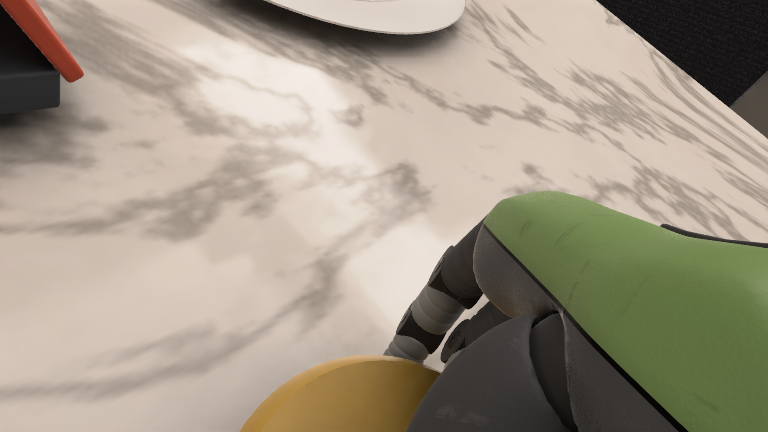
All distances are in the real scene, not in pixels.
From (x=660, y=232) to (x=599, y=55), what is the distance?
1.912 ft

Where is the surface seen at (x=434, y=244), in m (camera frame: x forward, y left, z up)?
(0.302, -0.028, -0.016)

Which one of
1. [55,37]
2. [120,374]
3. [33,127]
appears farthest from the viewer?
[33,127]

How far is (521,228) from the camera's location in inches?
4.52

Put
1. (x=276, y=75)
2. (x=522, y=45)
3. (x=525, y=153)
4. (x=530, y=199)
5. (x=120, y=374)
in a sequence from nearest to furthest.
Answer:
(x=530, y=199), (x=120, y=374), (x=276, y=75), (x=525, y=153), (x=522, y=45)

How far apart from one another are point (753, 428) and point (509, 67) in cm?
47.2

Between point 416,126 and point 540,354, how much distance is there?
296mm

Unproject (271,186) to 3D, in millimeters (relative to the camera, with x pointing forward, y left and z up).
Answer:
(281, 57, 15)

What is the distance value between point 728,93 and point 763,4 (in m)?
0.189

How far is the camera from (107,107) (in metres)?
0.271

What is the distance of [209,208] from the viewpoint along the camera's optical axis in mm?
256

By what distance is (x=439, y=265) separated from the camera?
7.15 inches

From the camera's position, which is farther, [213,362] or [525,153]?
[525,153]

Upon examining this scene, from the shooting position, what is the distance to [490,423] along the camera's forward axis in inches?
3.30

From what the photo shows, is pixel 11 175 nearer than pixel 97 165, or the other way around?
pixel 11 175

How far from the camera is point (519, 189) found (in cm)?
37.1

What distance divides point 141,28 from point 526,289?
0.989 feet

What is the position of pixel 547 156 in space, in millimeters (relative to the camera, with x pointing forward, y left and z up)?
(416, -123, 45)

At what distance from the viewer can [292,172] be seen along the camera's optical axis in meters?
0.293

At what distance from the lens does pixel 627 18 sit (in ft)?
4.417

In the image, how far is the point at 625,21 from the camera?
135.1cm

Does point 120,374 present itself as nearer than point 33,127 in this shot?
Yes

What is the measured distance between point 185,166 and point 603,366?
236 millimetres
